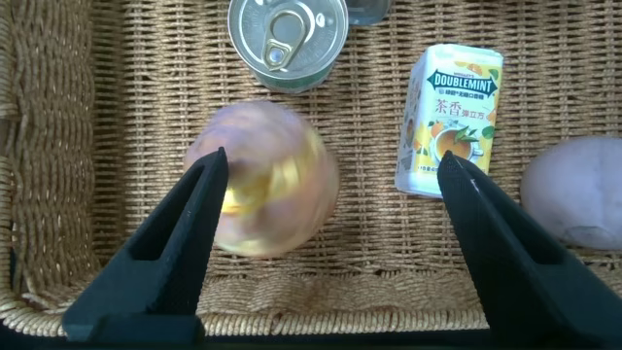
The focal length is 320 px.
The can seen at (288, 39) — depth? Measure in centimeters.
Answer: Somewhere near 17.4 centimeters.
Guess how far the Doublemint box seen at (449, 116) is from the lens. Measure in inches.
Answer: Approximately 6.5 inches.
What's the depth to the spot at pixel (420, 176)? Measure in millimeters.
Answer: 169 millimeters.
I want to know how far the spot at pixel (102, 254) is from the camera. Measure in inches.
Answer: Somewhere near 8.1 inches.
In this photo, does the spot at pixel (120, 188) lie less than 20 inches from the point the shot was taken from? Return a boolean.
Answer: true
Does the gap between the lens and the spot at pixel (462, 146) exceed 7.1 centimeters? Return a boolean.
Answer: true
